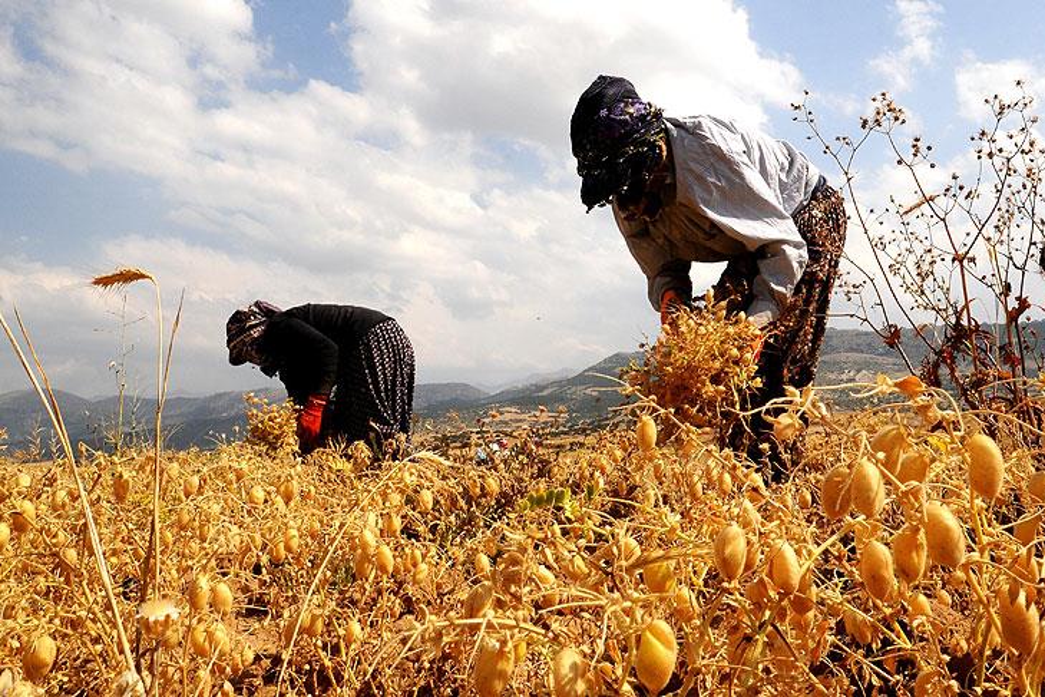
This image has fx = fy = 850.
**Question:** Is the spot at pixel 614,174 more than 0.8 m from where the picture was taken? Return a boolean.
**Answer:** True

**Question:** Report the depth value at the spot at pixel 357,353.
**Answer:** Approx. 3.48 m.

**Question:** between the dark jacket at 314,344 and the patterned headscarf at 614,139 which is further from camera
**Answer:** The dark jacket.

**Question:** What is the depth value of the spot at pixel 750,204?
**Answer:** Approx. 1.94 m.

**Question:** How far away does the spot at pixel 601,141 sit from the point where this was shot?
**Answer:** Approx. 1.88 m.

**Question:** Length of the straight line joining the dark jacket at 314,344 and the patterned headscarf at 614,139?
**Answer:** Approx. 1.94 m.

